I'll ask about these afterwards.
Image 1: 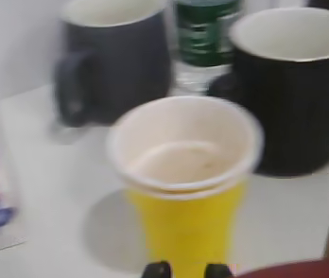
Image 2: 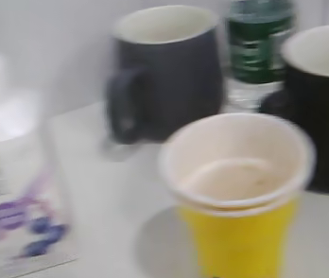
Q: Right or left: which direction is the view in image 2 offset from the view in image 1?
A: Left.
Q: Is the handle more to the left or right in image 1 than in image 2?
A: Left.
